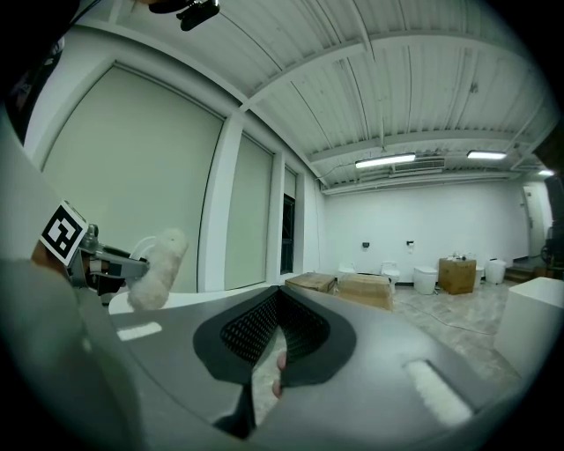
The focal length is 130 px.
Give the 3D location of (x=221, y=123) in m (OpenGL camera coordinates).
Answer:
(-0.729, 1.214, -1.342)

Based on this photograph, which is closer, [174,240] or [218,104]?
[174,240]

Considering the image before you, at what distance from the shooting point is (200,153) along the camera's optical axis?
3.822ft

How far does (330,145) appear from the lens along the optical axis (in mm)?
2162

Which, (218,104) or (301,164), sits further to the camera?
(301,164)

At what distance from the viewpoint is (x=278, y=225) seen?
6.039 feet

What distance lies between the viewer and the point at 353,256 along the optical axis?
116.91 inches

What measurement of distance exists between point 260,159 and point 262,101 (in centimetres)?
81.3

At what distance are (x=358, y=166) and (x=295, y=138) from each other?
1.232 m

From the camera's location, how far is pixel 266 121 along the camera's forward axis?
155.9 centimetres

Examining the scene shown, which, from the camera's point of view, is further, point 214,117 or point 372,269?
point 372,269

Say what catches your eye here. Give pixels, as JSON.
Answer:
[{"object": "brush", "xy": [158, 269]}]

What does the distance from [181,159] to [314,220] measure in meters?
2.513

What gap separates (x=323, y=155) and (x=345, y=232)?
1952 mm

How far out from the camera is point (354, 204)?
3.160 metres

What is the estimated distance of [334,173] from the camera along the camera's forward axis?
3038 mm

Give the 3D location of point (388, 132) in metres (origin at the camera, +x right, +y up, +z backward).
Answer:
(1.737, 1.450, -1.556)

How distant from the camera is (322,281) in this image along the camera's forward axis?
1.573 metres
